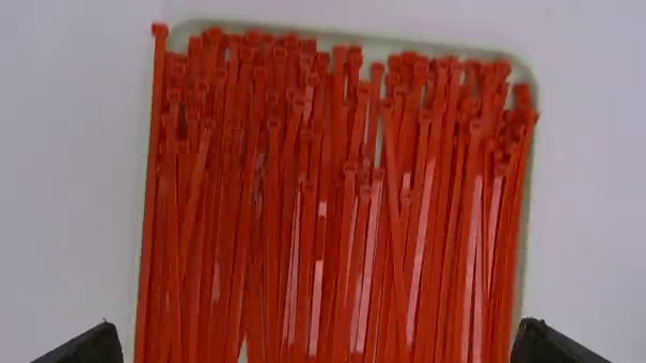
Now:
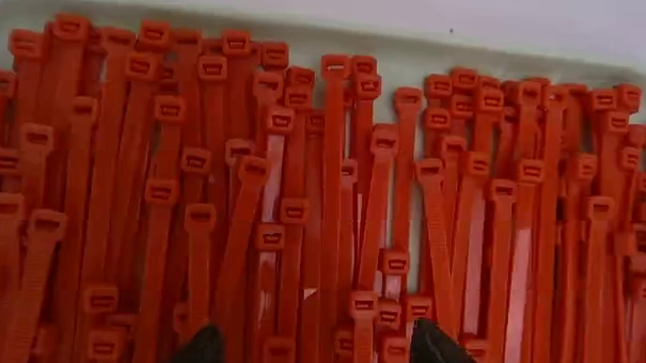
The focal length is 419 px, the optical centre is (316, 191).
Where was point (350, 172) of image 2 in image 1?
[346, 106]
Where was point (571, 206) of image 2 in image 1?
[462, 126]
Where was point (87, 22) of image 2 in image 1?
[221, 32]
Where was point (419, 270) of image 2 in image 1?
[380, 156]
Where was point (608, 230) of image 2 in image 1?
[480, 139]
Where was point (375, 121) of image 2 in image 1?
[360, 79]
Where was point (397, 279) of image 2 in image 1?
[369, 159]
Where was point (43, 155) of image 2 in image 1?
[204, 94]
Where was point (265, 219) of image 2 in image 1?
[303, 127]
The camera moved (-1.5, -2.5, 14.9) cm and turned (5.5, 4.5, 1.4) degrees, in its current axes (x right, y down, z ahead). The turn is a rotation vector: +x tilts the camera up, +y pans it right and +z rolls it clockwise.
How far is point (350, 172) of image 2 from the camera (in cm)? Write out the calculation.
In image 1: (346, 106)
Lens distortion: small
Without the rotation = (346, 106) rotated by (-5.5, -4.5, -1.4) degrees = (311, 147)
Shift in x = 311 - 350 = -39 px
Pixels from centre = 311 - 316 = -5 px
Depth = (focal length * move right - pixels from centre * move ahead) / shift = (419 * (-1.5) - (-5) * 14.9) / (-39) = (-628.5 - (-74.5)) / (-39) = -554 / (-39) = 14.2 cm
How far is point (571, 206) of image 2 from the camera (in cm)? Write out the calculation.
In image 1: (462, 126)
Lens distortion: small
Without the rotation = (462, 126) rotated by (-5.5, -4.5, -1.4) degrees = (424, 165)
Shift in x = 424 - 571 = -147 px
Pixels from centre = 424 - 316 = 108 px
Depth = (focal length * move right - pixels from centre * move ahead) / shift = (419 * (-1.5) - 108 * 14.9) / (-147) = (-628.5 - 1609.2) / (-147) = -2237.7 / (-147) = 15.2 cm
